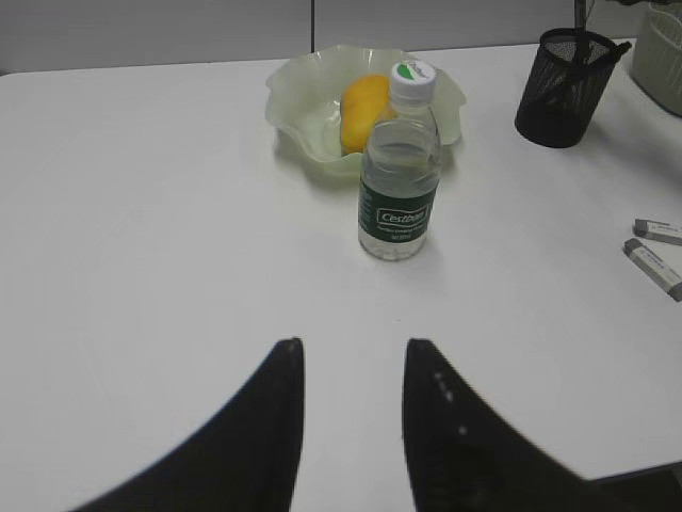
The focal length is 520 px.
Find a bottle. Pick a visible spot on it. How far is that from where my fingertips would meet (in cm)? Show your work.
Where the fingertips would meet: pixel (350, 375), depth ~ 12.0 cm
Bottle: pixel (401, 159), depth ~ 39.0 cm
Forward = object depth - fingertip depth = 39.0 - 12.0 = 27.0 cm
Right of the fingertips ~ 4.3 cm
Down from the fingertips ~ -9.0 cm
Total distance = sqrt(forward**2 + right**2 + down**2) = sqrt(27.0**2 + 4.3**2 + (-9.0)**2) = 28.8 cm
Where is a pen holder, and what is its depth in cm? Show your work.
Pixel: (552, 93)
Edges: (552, 147), (588, 32)
Size in the image = sqrt((588 - 552)**2 + (147 - 32)**2) = 121 px
Real size ~ 12.6 cm
Depth = focal length * real size / size in the image = 520 * 12.6 / 121 = 54.1 cm
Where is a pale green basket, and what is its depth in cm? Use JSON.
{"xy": [656, 61], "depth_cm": 64.1}
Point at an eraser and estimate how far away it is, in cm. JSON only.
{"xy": [643, 256], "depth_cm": 46.9}
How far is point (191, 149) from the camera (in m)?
0.562
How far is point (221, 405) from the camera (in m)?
0.369
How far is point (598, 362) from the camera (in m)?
0.405
